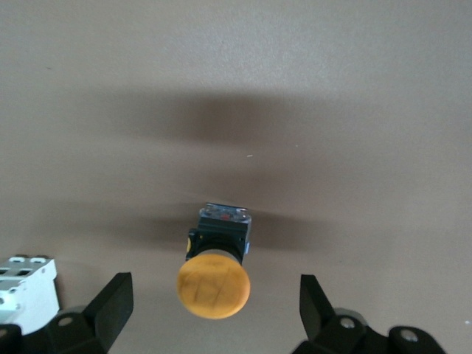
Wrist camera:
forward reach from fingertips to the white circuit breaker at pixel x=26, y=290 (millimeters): 38
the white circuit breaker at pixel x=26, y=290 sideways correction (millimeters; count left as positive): +141
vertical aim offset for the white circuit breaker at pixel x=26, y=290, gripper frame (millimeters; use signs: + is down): +25
